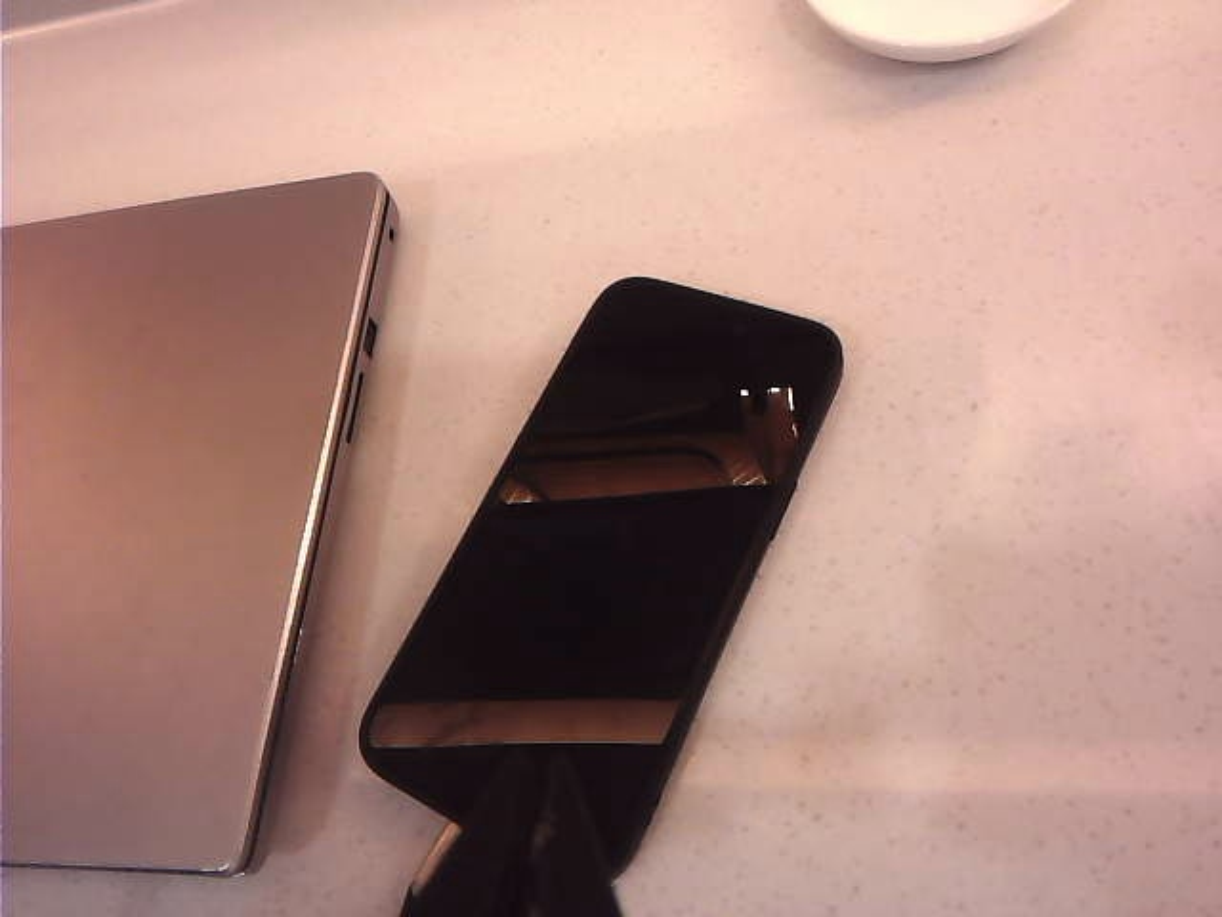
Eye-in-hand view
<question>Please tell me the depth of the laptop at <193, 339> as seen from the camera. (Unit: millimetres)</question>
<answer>296mm</answer>
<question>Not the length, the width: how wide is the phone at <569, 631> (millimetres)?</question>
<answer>80mm</answer>
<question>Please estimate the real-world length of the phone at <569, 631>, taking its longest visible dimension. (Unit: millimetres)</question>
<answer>144mm</answer>
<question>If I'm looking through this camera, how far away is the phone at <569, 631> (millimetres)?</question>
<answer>230mm</answer>
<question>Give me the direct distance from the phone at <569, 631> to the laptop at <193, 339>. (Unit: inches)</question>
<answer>6.7in</answer>
